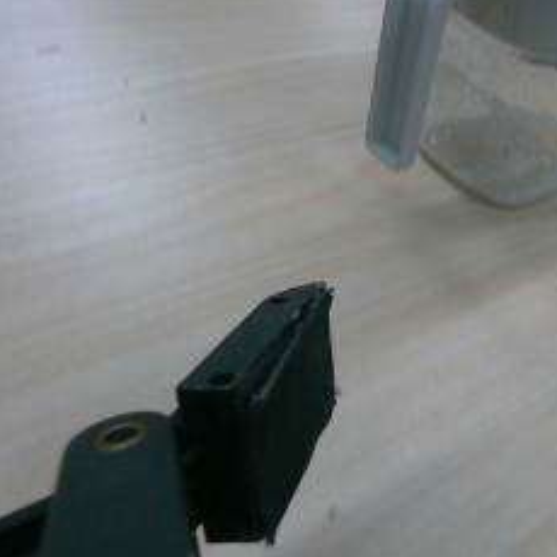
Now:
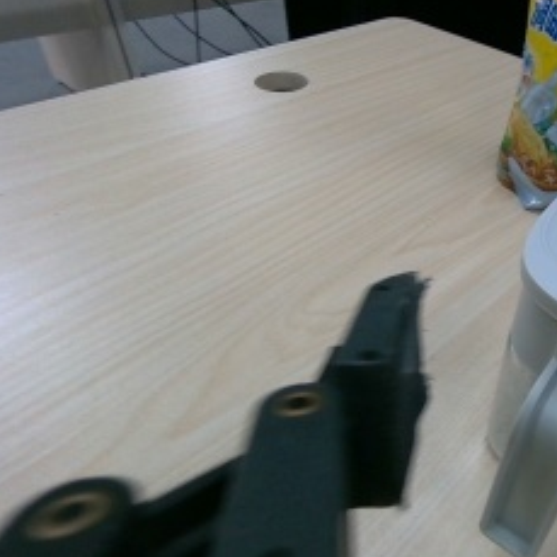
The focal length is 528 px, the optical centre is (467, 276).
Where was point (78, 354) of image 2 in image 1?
[311, 105]
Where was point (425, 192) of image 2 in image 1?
out of view
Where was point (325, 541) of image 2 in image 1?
on the gripper
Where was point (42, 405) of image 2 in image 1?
[280, 134]
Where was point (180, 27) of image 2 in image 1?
out of view
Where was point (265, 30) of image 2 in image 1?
out of view
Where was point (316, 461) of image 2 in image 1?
on the gripper
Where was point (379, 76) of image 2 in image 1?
out of view
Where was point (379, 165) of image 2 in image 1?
out of view
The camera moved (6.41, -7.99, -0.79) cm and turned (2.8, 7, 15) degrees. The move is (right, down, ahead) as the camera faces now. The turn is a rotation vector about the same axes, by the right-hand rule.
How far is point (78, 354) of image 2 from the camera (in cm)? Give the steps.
Same point in image 1: (311, 105)
Lens distortion: small
Corrected for the turn = (311, 105) rotated by (-2.8, -7, -15) degrees = (203, 181)
Disparity in y = 181 − 354 = -173 px
Pixels from centre = 181 − 276 = -95 px
Depth = (focal length × move down − pixels from centre × move ahead) / disparity = (528 × (-7.99) − (-95) × (-0.79)) / (-173) = (-4218.72 − 75.05) / (-173) = -4293.77 / (-173) = 24.8 cm
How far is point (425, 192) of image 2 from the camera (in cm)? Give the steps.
Same point in image 1: out of view, so can't triangulate
Estimated depth ≈ 38.0 cm
